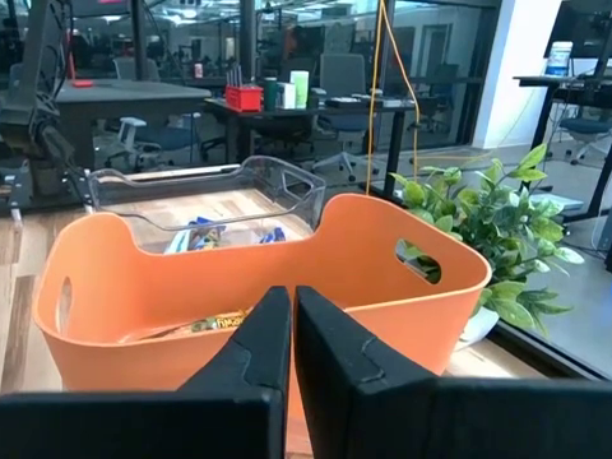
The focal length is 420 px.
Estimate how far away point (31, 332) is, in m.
0.387
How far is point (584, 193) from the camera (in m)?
3.205
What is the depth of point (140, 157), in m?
2.948
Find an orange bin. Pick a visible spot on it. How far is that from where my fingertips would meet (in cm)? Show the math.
Where the fingertips would meet: pixel (292, 299), depth ≈ 10.9 cm
Orange bin: pixel (120, 292), depth ≈ 36.0 cm
Ahead = object depth − fingertip depth = 36.0 − 10.9 = 25.1 cm
Right of the fingertips ≈ -12.5 cm
Down from the fingertips ≈ 3.7 cm
Total distance = √(ahead² + right² + down²) = √(25.1² + (-12.5)² + 3.7²) = 28.3 cm
